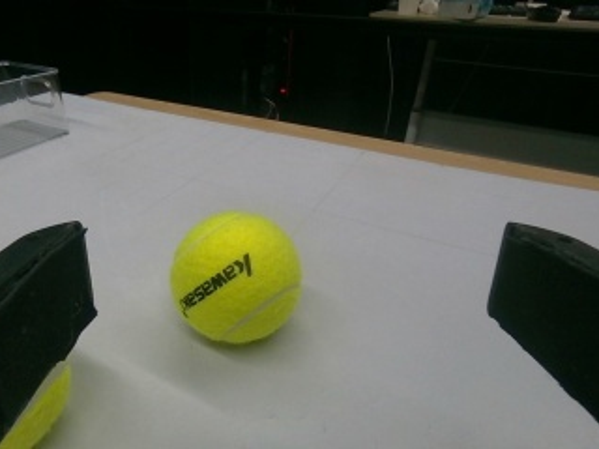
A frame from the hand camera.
gripper aperture needed for the tennis ball seen at (234, 268)?

roughly 2.4 inches

Tell me how far into the scene the tennis ball seen at (234, 268) sits, measured from the camera.

roughly 7.0 inches

